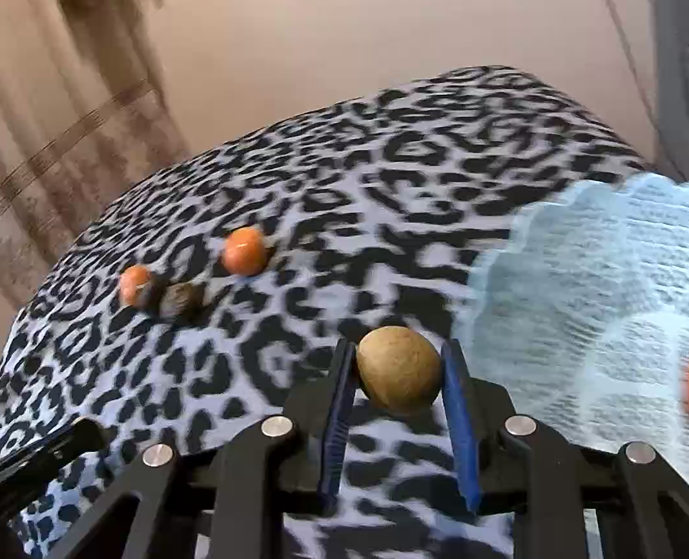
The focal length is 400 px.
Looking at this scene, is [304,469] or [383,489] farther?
[383,489]

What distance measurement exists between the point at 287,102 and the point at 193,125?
379 millimetres

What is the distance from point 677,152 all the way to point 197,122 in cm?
169.1

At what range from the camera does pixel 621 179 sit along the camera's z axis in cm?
24.7

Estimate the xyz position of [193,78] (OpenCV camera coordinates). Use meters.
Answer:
(-0.542, -0.676, 1.176)

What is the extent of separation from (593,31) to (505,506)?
53.40 inches

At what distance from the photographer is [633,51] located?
87.0 centimetres

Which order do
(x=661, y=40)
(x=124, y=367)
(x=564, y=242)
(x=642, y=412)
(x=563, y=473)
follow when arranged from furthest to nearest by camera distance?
(x=661, y=40) > (x=124, y=367) > (x=564, y=242) > (x=642, y=412) > (x=563, y=473)

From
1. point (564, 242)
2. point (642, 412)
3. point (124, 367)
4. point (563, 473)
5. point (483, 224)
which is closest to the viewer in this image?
point (563, 473)

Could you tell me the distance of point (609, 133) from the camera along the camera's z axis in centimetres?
30.2

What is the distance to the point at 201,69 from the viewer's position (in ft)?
3.782

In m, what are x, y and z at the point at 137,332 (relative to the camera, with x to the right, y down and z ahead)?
(-0.195, 0.052, 0.336)

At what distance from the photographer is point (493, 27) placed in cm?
94.4

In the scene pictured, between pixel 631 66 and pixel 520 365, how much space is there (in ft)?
4.396

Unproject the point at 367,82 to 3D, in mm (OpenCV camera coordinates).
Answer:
(60, -611, 1130)

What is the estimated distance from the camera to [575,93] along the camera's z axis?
40.18 inches

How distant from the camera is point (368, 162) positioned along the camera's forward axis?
39.0 centimetres

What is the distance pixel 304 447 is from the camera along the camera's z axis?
0.266ft

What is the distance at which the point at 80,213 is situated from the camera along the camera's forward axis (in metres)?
0.813

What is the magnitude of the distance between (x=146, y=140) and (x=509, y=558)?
4.880 ft

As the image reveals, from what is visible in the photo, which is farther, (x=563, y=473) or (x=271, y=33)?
(x=271, y=33)

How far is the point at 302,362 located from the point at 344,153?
262 mm

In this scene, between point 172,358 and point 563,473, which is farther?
point 172,358
